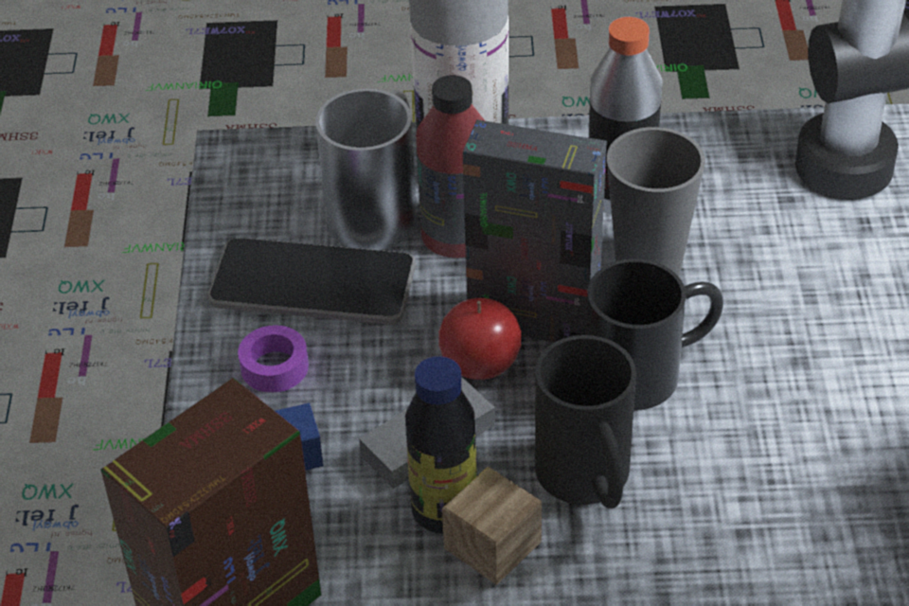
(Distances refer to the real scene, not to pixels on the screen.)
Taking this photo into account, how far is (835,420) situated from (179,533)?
50.4 cm

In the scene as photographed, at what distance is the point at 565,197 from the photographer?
49.86 inches

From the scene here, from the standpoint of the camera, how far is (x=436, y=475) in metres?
1.208

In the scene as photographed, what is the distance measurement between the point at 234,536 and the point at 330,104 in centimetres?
43.1

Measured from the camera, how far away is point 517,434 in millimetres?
1313

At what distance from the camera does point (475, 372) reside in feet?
4.344

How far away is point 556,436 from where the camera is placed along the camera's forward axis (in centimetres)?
122.5

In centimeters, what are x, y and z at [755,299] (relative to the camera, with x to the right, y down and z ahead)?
(23.0, -0.3, 140.1)

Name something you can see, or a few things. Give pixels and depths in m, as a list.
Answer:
- bottle [438,440]: 1.184 m
- box [216,507]: 1.076 m

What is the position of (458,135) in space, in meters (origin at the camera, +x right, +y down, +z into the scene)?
(0.003, -0.124, 1.363)

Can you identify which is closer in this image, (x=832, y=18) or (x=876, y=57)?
(x=876, y=57)

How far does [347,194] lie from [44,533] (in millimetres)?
1178

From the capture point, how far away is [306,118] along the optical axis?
9.868ft

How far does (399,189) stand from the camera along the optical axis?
141.7cm

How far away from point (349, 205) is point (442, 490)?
0.292 meters

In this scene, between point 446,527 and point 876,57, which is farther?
point 876,57

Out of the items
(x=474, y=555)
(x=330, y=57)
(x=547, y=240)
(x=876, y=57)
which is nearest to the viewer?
(x=474, y=555)

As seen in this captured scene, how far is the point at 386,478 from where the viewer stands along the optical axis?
128.2 centimetres
